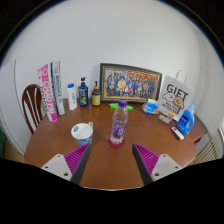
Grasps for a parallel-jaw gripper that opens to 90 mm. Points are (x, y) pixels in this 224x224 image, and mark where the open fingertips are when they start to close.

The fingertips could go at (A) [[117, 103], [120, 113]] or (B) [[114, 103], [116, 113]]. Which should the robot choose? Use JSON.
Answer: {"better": "A", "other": "slips"}

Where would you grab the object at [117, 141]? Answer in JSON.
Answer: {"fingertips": [[112, 107], [131, 111]]}

